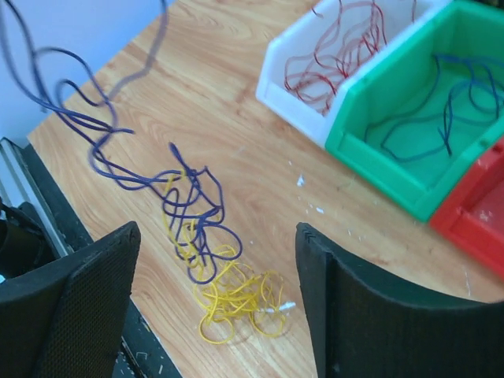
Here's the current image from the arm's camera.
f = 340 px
Input: What's the left-right separation from the fingertips to the green plastic bin seen at (472, 29)?
Output: Right 9.2 in.
Input: How far left or right should I steer the arm to line up with the red plastic bin seen at (502, 213)?
Output: Right 9.4 in.
Input: Estimate the distance between the fingertips and the white plastic bin seen at (294, 43).
Output: 12.3 in.
Input: How much does the wrist need to advance for the fingertips to be even with the green plastic bin seen at (472, 29)?
Output: 9.4 in.
